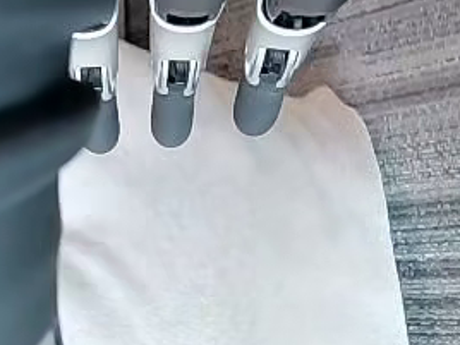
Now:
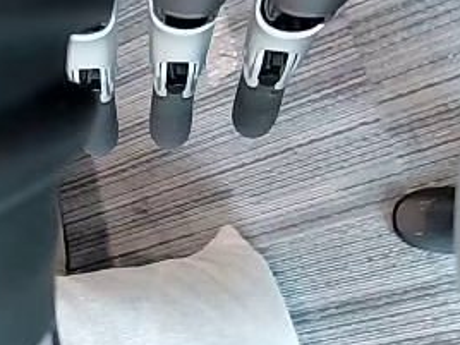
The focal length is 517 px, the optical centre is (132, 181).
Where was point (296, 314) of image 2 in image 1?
[393, 206]
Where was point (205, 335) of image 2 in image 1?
[264, 164]
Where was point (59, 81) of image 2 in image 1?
on the gripper
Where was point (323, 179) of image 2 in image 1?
out of view
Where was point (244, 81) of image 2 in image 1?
on the gripper
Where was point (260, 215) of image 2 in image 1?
[369, 77]
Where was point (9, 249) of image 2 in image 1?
on the gripper
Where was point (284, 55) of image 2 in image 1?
on the gripper
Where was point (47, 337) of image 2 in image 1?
on the gripper
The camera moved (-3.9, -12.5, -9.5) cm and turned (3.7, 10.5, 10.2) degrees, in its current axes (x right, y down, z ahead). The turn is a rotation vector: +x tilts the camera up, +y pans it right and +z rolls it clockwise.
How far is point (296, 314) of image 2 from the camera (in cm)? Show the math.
Match in image 1: (393, 206)
Lens distortion: small
With the camera's turn undone = (393, 206) rotated by (-3.7, -10.5, -10.2) degrees = (287, 201)
Shift in y = 201 - 314 = -113 px
Pixels from centre = 201 - 181 = 20 px
Depth = (focal length × move down - pixels from centre × move ahead) / shift = (517 × (-12.5) - 20 × (-9.5)) / (-113) = (-6462.5 - (-190)) / (-113) = -6272.5 / (-113) = 55.5 cm
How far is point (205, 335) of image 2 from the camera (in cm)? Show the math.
Match in image 1: (264, 164)
Lens distortion: small
With the camera's turn undone = (264, 164) rotated by (-3.7, -10.5, -10.2) degrees = (165, 183)
Shift in y = 183 - 335 = -152 px
Pixels from centre = 183 - 181 = 2 px
Depth = (focal length × move down - pixels from centre × move ahead) / shift = (517 × (-12.5) - 2 × (-9.5)) / (-152) = (-6462.5 - (-19)) / (-152) = -6443.5 / (-152) = 42.4 cm
